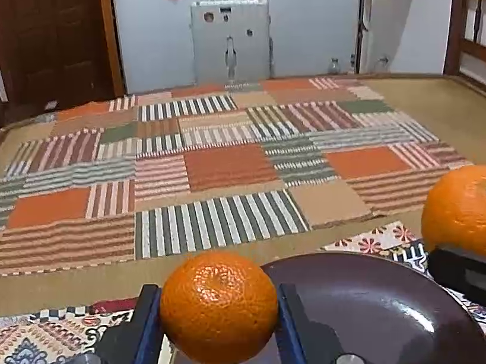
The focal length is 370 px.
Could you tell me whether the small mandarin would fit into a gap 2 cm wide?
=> no
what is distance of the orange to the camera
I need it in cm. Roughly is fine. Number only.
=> 12
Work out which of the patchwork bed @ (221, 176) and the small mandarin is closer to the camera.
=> small mandarin
